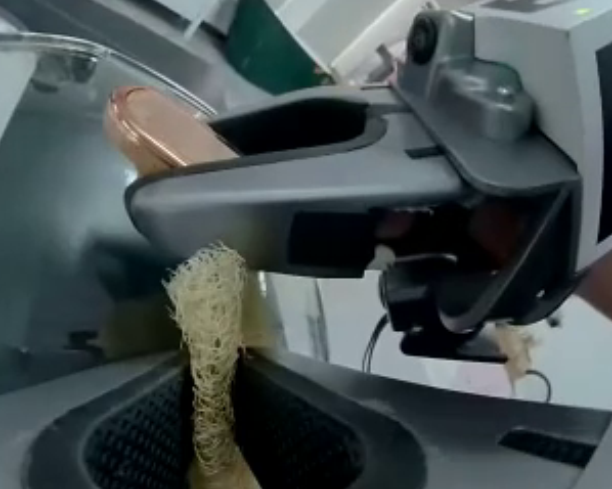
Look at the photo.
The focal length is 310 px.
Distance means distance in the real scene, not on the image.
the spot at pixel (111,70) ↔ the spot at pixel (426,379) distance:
105.3 centimetres
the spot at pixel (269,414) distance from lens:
8.5 centimetres
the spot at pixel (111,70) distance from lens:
17.8 centimetres
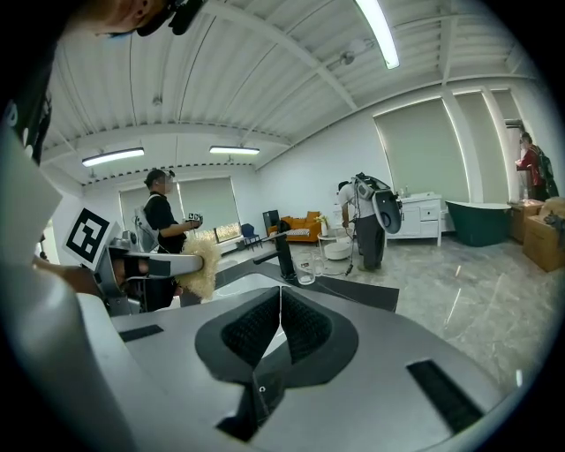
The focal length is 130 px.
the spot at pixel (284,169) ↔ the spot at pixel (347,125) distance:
210.2 centimetres
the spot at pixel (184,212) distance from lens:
348.0 centimetres
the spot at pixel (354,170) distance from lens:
256.1 centimetres
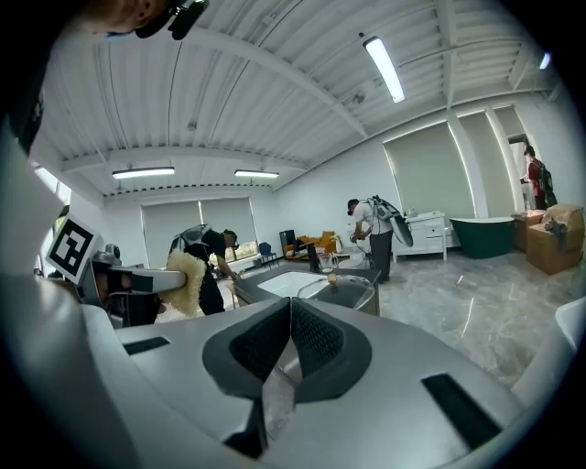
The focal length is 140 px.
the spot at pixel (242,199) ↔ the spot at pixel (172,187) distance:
229.5 centimetres
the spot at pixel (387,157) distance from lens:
247.4 centimetres
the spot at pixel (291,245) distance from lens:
442.0 centimetres
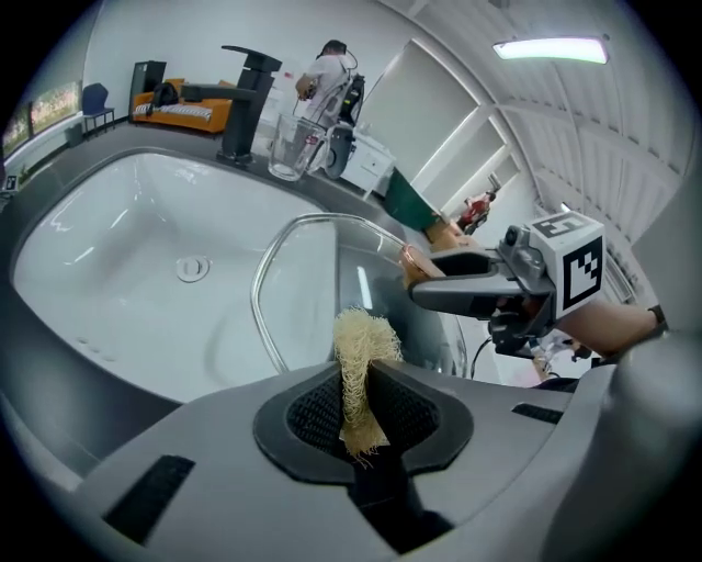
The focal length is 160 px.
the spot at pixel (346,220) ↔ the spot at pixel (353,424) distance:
25.6 centimetres
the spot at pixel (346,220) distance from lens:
25.8 centimetres
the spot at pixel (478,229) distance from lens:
369.5 centimetres
